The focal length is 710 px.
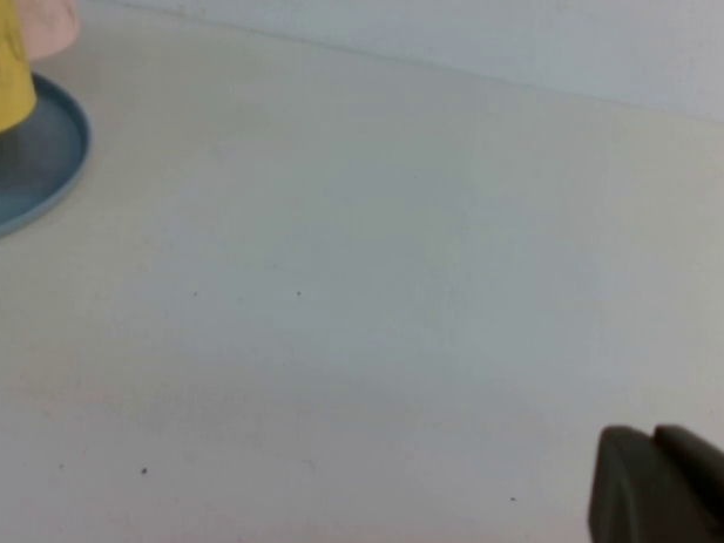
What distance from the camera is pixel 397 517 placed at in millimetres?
268

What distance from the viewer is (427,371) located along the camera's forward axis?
1.068ft

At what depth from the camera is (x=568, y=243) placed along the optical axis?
41.9 centimetres

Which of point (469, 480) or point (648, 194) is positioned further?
point (648, 194)

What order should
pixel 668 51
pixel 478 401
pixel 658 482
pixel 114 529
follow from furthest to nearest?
1. pixel 668 51
2. pixel 478 401
3. pixel 114 529
4. pixel 658 482

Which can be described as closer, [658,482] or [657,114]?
[658,482]

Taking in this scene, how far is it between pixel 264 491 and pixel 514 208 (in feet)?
0.806

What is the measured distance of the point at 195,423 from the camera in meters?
0.282

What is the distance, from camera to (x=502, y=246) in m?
0.405

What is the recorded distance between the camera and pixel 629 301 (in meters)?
0.389

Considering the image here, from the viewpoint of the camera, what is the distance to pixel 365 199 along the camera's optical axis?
0.415 m

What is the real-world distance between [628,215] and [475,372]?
0.612 feet

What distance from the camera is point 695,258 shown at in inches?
16.92

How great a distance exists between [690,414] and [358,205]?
20.3 centimetres

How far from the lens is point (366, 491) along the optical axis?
0.274m

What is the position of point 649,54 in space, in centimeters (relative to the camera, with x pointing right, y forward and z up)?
(21.5, 54.0, 16.2)

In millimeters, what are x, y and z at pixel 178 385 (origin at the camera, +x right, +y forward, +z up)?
(-76, 294, -47)

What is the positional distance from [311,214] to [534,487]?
0.619ft

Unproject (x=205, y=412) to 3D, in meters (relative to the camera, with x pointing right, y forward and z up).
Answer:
(-0.063, 0.287, -0.057)

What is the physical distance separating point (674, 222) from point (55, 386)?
370mm

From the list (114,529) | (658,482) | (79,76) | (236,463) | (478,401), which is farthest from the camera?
(79,76)

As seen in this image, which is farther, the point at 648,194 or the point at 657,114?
the point at 657,114

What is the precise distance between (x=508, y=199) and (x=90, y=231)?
24.2 cm
